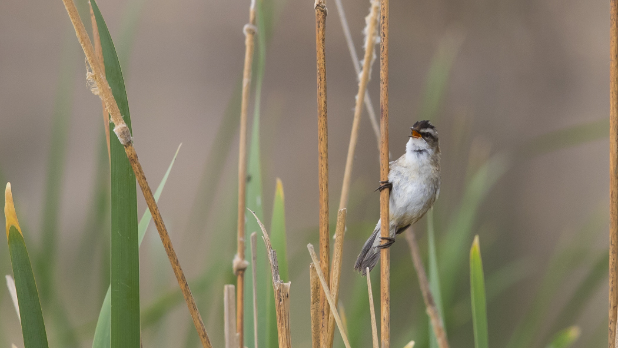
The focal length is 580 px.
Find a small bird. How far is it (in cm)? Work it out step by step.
Pixel: (407, 189)
Edges: (364, 275), (434, 126)
Span in the image = √((434 − 364)² + (275 − 126)²) = 165 px
Actual span ≈ 11.5 cm
Distance from the camera = focal length × actual span ÷ span in the image = 580 × 11.5 ÷ 165 = 40.4 cm
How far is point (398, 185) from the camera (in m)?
0.405
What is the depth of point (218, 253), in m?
0.448
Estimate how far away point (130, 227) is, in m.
0.238
